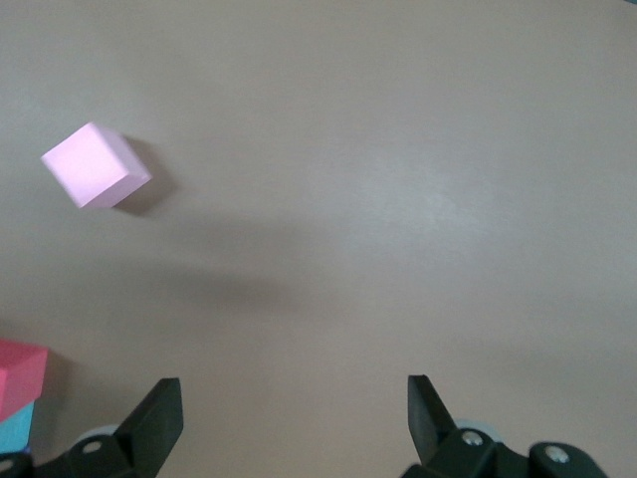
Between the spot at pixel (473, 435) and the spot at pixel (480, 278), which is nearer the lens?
The spot at pixel (473, 435), I think.

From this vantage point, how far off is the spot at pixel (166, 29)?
That's 42.6 centimeters.

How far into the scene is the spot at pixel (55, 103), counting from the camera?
Roughly 43.0 centimeters.

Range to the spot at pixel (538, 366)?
46.2 centimeters from the camera.

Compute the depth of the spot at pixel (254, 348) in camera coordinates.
Somewhere near 45.4 centimeters.

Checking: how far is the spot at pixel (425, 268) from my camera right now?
Roughly 45.1 centimeters from the viewpoint.

